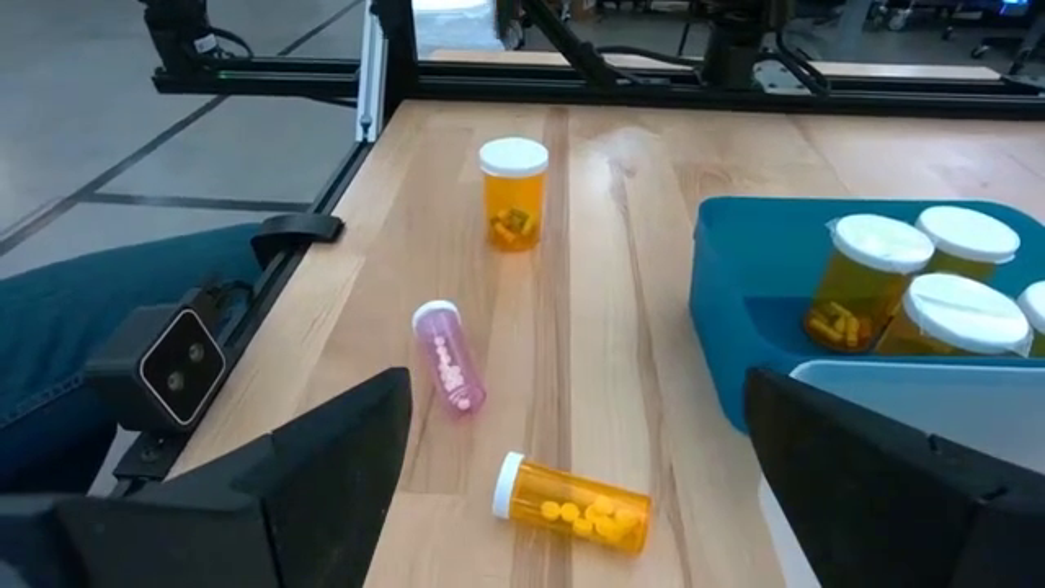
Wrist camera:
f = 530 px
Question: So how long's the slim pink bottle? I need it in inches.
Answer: Best guess, 2.6 inches.

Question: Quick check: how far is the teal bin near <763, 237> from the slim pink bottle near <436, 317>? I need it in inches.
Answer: It comes to 7.7 inches.

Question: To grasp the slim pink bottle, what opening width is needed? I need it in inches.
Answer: It measures about 0.8 inches.

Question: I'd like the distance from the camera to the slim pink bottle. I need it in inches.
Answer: That's 11.3 inches.

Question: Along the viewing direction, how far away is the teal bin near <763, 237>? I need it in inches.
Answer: The teal bin near <763, 237> sits about 12.3 inches away.

